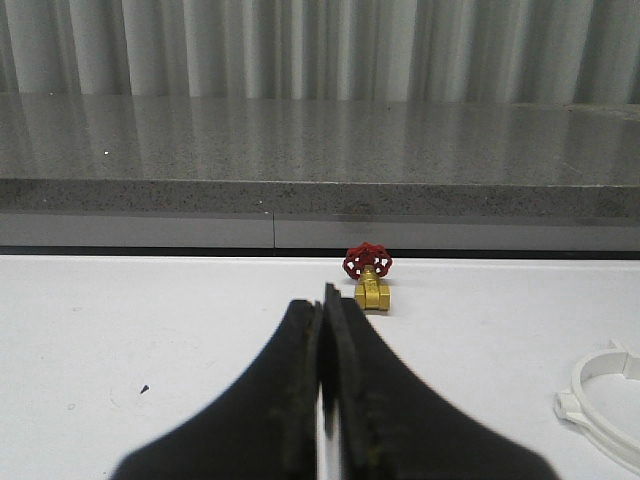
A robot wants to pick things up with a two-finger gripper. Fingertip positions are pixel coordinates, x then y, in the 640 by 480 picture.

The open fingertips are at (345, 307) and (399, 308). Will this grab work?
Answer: Yes

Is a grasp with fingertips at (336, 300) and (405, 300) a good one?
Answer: Yes

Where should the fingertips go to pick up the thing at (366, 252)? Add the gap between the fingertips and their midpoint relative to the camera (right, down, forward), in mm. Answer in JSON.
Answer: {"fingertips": [[338, 286], [413, 312]], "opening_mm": 86, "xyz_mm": [54, 83, 498]}

